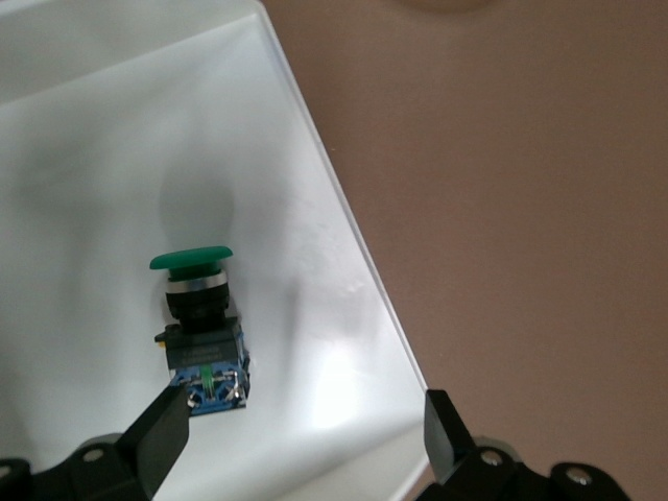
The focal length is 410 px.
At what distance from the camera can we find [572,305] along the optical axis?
0.322 m

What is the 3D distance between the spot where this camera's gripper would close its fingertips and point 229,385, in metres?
0.053

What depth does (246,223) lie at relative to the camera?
0.742 feet

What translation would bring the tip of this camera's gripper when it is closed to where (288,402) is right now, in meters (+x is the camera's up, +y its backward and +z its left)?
(-0.027, -0.069, 0.017)

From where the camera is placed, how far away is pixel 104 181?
8.54 inches

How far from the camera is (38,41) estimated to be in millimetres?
197

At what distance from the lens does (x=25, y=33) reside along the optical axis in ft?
0.630

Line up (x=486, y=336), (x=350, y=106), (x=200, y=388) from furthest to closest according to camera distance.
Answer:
(x=486, y=336) → (x=350, y=106) → (x=200, y=388)

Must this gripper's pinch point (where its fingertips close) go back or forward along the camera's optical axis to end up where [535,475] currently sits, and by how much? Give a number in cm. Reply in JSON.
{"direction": "back", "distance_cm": 5.9}

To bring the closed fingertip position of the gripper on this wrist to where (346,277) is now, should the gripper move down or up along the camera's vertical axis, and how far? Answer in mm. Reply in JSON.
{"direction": "up", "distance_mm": 45}

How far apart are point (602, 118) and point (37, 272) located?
0.402m

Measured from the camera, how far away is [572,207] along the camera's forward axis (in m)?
0.316

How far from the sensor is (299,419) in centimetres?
23.3

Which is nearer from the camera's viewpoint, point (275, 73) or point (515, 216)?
point (275, 73)

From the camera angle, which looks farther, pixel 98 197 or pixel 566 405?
pixel 566 405

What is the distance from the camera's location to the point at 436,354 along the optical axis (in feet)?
1.016

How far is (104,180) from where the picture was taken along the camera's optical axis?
0.217 metres

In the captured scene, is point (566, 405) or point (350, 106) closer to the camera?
point (350, 106)

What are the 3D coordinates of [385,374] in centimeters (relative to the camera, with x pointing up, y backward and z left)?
(-7.2, -23.9, -2.9)

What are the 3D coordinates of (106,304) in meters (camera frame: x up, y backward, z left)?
(-0.029, -0.220, 0.126)

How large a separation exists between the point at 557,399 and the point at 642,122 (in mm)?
233

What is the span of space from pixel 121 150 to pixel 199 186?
4.5cm

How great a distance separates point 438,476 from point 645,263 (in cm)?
30.6

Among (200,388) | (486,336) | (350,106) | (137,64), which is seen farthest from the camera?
(486,336)

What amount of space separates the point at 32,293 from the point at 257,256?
0.121m

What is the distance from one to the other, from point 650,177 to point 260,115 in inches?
12.33

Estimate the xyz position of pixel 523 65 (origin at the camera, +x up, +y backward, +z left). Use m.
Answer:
(0.143, -0.306, -0.143)
